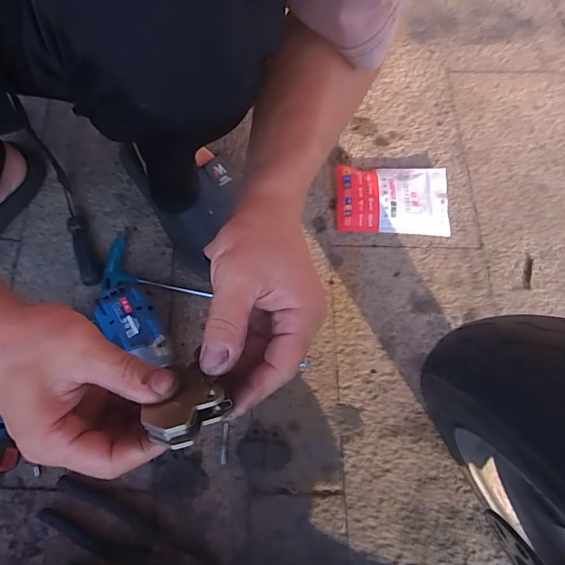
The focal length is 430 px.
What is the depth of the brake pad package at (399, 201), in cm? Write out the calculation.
Opposite edges: (335, 199), (448, 203)
Actual size ≈ 15.4 cm
Size in pixels = √((448 − 335)² + (203 − 199)²) = 113 px
Distance from the camera = focal length × actual size / size in pixels = 430 × 15.4 / 113 = 58.6 cm
